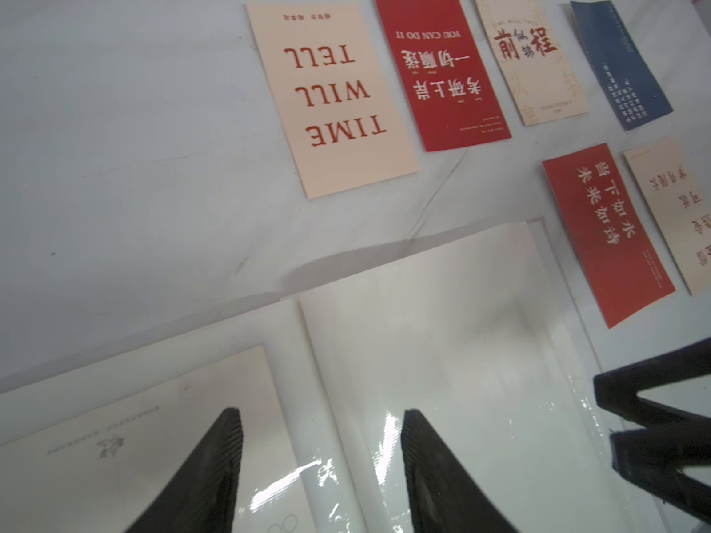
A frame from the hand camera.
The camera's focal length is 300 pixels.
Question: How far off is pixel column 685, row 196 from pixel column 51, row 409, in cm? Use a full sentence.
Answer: Measured point to point, pixel column 51, row 409 and pixel column 685, row 196 are 54.5 cm apart.

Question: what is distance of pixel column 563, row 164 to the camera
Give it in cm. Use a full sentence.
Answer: The z-distance from the camera to pixel column 563, row 164 is 28.7 cm.

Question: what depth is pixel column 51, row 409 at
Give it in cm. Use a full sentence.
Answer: The z-distance from the camera to pixel column 51, row 409 is 12.6 cm.

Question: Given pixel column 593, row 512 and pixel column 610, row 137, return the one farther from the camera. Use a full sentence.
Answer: Checking pixel column 593, row 512 against pixel column 610, row 137, the farther from the camera turns out to be pixel column 610, row 137.

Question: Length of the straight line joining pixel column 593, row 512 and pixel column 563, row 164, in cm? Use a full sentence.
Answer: A straight line from pixel column 593, row 512 to pixel column 563, row 164 would be 25.3 cm long.

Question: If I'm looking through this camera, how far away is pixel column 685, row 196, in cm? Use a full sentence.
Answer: The range from the camera to pixel column 685, row 196 is 34.2 cm.

